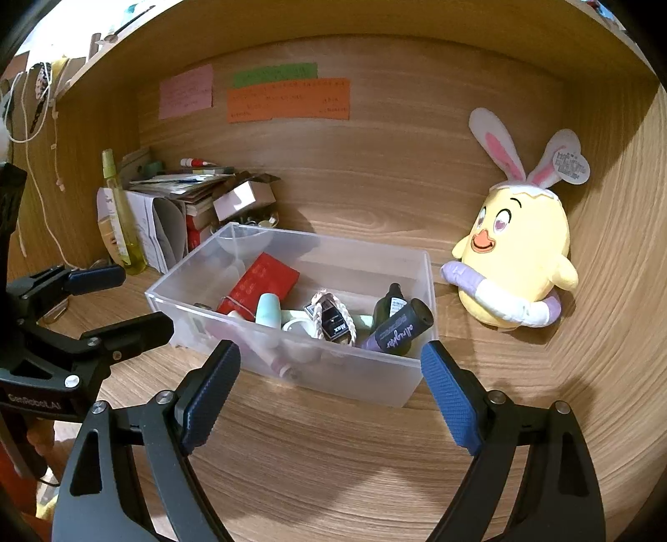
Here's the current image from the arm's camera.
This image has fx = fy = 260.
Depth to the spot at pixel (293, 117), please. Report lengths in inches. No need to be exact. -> 13 inches
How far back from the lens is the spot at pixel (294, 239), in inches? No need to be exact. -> 12 inches
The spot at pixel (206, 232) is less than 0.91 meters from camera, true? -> Yes
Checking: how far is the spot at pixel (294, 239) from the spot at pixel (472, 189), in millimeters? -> 264 millimeters
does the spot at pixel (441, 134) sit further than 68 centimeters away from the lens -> No
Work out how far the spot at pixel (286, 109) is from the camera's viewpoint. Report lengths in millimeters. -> 327 millimeters
